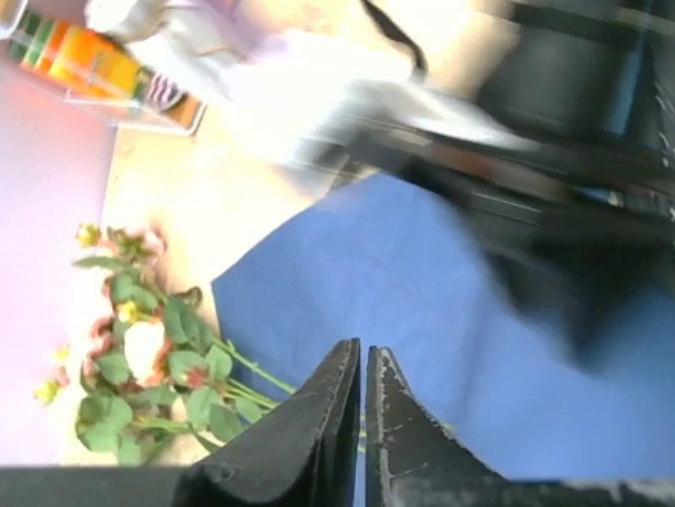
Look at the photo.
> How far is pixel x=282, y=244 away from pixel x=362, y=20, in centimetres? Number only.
27.5
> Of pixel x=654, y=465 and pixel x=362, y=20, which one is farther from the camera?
pixel x=362, y=20
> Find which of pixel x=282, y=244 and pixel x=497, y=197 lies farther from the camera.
pixel x=282, y=244
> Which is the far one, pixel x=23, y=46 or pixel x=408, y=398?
pixel x=23, y=46
